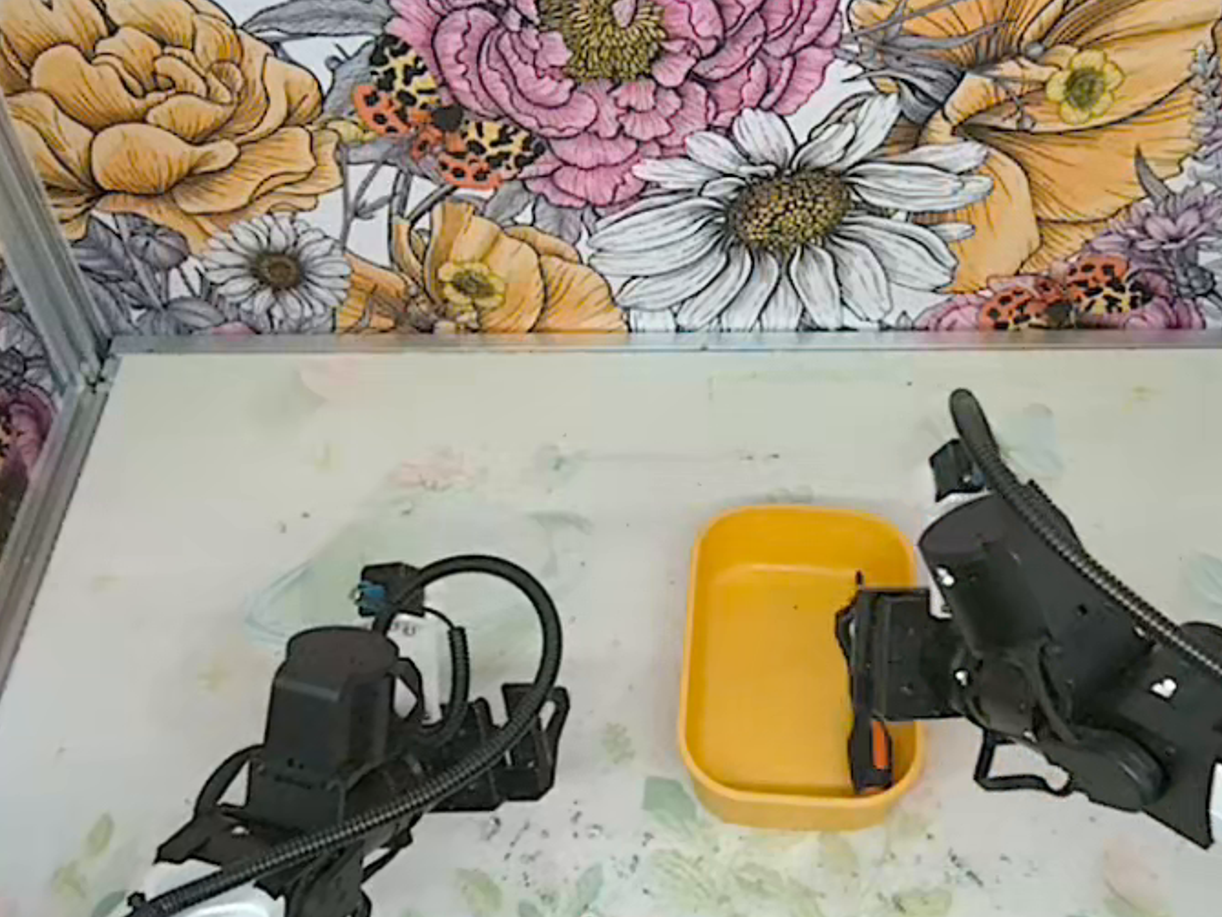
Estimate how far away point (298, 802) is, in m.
0.688
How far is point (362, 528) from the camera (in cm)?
110.6
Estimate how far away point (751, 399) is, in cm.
121.7
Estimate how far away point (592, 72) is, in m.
1.069
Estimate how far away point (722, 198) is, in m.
1.160
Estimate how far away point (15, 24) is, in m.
1.034
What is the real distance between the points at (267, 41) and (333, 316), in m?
0.291
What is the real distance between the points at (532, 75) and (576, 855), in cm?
58.2
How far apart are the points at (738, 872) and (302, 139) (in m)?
0.664
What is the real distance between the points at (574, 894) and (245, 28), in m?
0.676
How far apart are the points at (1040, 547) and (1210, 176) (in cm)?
72.7
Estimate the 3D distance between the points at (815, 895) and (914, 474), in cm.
38.2
